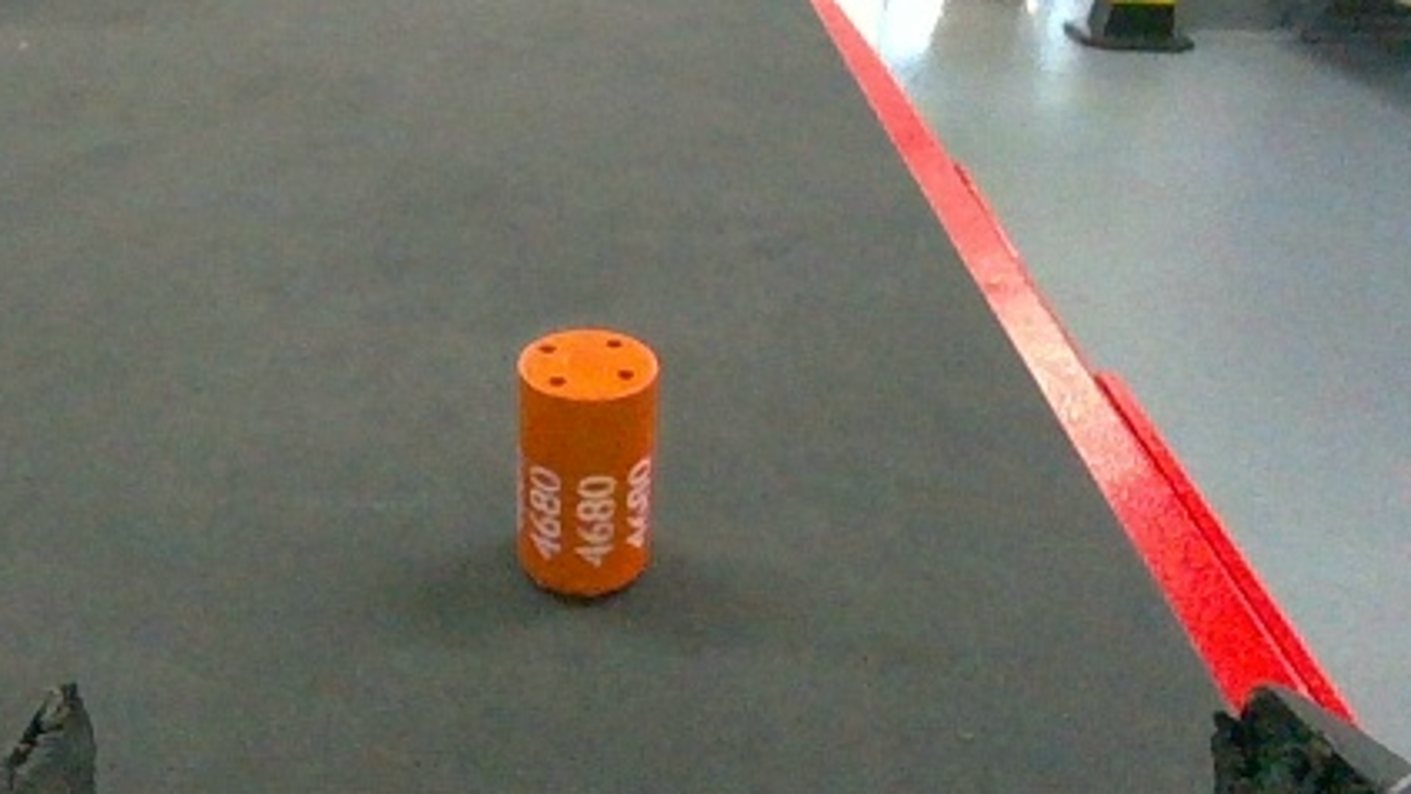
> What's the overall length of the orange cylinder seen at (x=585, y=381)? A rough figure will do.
approximately 9 cm
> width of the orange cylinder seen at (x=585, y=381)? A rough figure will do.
approximately 4 cm
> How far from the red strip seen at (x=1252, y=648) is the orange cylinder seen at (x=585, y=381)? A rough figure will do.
approximately 23 cm
